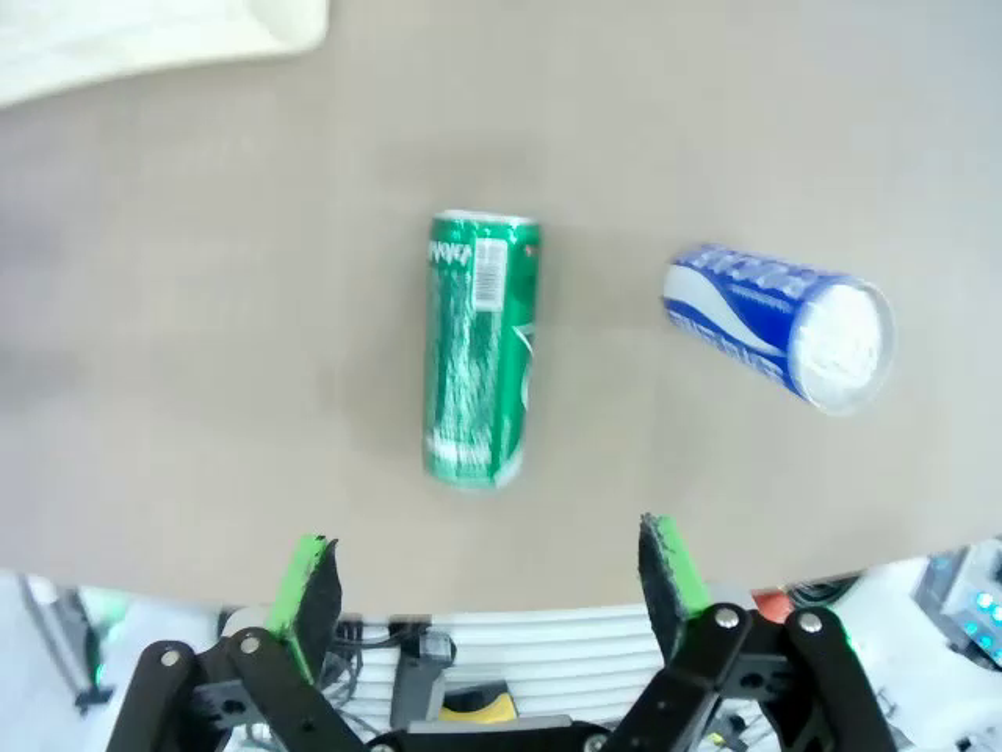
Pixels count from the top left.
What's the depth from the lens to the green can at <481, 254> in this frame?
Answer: ~0.235 m
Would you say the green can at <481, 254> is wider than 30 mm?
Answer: yes
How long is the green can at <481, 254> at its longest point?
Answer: ~0.129 m
